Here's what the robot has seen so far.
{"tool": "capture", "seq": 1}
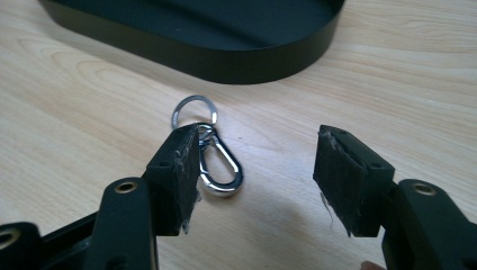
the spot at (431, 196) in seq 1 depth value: 6.2 centimeters
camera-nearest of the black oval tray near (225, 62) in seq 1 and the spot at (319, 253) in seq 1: the spot at (319, 253) in seq 1
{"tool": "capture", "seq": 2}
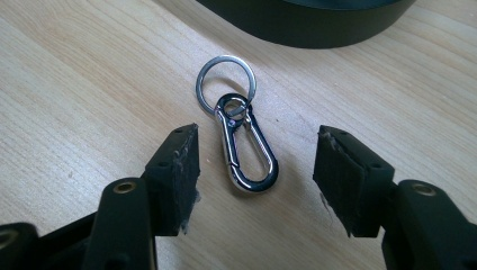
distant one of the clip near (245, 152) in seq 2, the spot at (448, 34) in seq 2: the spot at (448, 34) in seq 2
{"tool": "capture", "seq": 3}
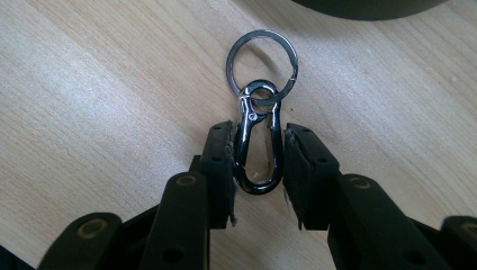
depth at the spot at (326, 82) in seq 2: 13.1 centimeters
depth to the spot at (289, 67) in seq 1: 16.5 centimeters
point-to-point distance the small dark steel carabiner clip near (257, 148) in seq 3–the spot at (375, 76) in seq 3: 6.4 centimeters
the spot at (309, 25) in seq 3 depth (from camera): 10.7 centimeters
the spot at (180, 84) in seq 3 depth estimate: 10.6 centimeters
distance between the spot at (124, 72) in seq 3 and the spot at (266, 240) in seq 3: 10.0 centimeters
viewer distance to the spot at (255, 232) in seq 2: 11.0 centimeters
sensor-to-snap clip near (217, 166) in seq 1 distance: 14.0 centimeters
